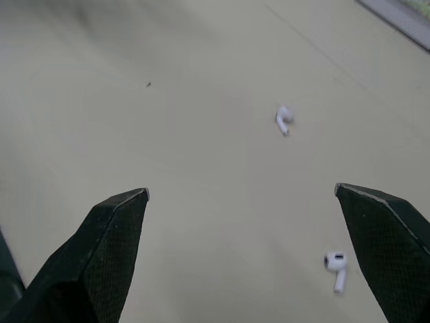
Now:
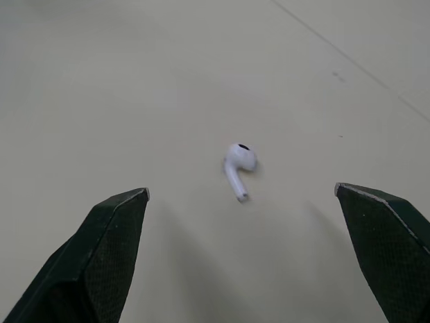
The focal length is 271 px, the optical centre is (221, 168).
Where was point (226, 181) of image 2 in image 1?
[275, 124]
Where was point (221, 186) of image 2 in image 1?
[272, 125]
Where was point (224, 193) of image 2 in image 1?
[274, 129]
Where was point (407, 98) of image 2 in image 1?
[382, 95]
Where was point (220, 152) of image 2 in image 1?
[271, 109]
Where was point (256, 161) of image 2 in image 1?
[291, 116]
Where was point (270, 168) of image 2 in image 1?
[298, 120]
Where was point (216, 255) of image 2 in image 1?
[272, 154]
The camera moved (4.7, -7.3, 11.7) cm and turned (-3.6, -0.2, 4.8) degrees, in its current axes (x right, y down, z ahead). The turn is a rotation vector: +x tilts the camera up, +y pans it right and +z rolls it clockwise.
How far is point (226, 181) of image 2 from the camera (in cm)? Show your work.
Same point in image 1: (275, 124)
Lens distortion: small
Corrected for the turn = (275, 124) rotated by (3.6, 0.2, -4.8) degrees = (272, 102)
Shift in y = 102 - 181 = -79 px
Pixels from centre = 102 - 168 = -66 px
Depth = (focal length · move down - pixels from centre · move ahead) / shift = (271 · (-7.3) - (-66) · 11.7) / (-79) = (-1978.3 - (-772.2)) / (-79) = -1206.1 / (-79) = 15.3 cm
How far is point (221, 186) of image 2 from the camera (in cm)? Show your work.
Same point in image 1: (272, 125)
Lens distortion: small
Corrected for the turn = (272, 125) rotated by (3.6, 0.2, -4.8) degrees = (269, 103)
Shift in y = 103 - 186 = -83 px
Pixels from centre = 103 - 168 = -65 px
Depth = (focal length · move down - pixels from centre · move ahead) / shift = (271 · (-7.3) - (-65) · 11.7) / (-83) = (-1978.3 - (-760.5)) / (-83) = -1217.8 / (-83) = 14.7 cm
